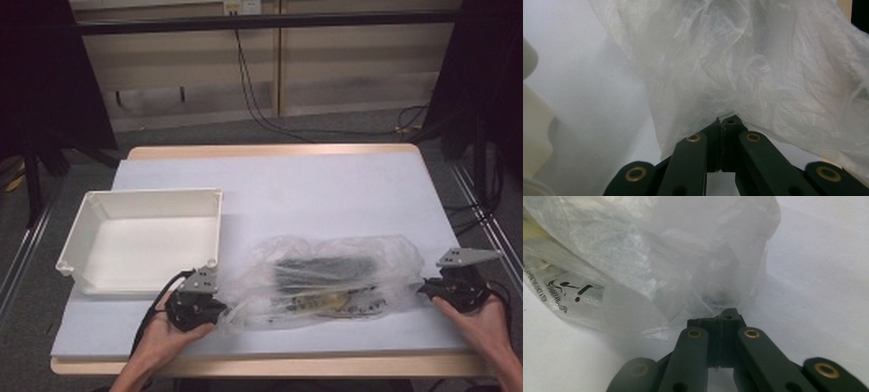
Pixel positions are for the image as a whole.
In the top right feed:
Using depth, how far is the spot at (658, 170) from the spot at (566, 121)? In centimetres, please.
8.9

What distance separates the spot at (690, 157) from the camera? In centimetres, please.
6.3

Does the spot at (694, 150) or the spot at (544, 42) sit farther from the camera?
spot at (544, 42)

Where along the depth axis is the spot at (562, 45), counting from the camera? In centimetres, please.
13.1

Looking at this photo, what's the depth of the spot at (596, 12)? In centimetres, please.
14.0

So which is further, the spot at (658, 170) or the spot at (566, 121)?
spot at (566, 121)

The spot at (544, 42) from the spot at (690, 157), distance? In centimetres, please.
14.3

